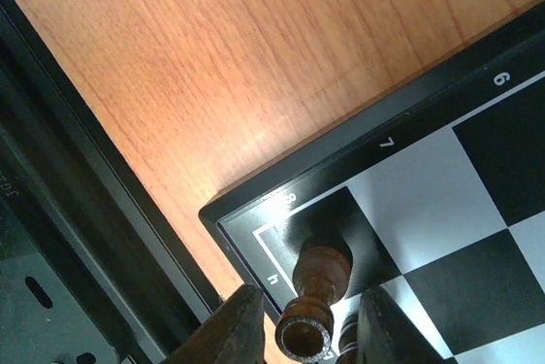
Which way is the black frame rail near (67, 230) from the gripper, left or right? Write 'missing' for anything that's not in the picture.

left

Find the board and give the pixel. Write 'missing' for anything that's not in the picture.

(436, 201)

